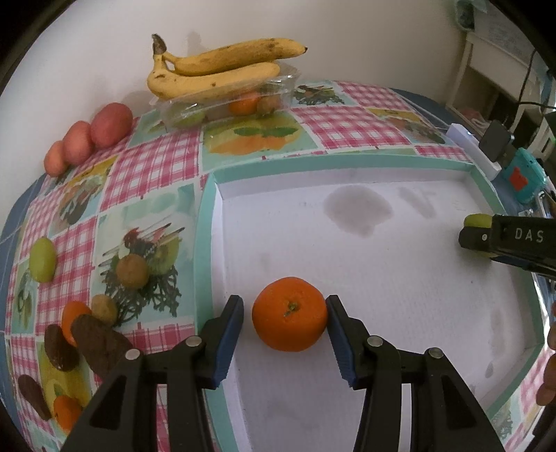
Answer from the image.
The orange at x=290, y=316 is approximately 3.6 cm in width.
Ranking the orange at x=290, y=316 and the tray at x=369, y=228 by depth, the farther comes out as the tray.
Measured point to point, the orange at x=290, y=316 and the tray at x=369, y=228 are 9.6 cm apart.
